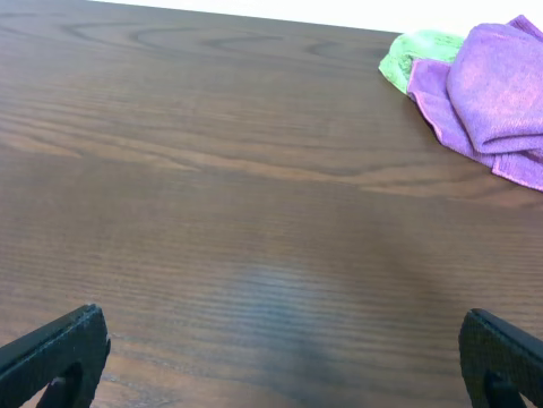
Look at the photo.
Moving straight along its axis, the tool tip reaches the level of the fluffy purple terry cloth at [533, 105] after 27.8 cm.
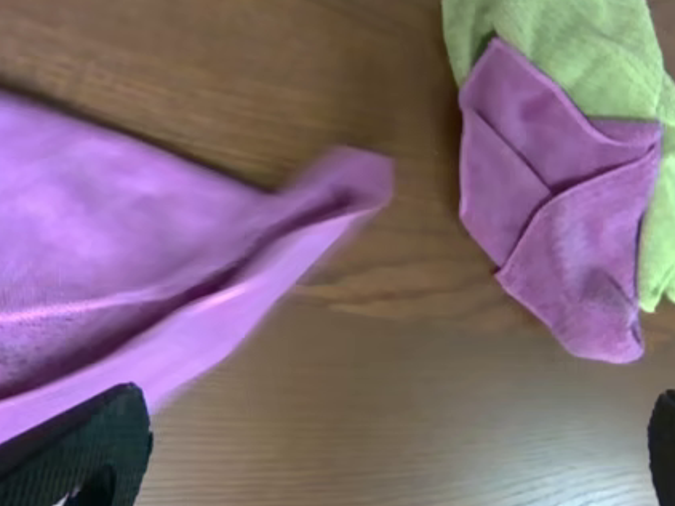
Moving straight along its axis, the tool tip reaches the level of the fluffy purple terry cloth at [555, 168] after 30.3 cm.
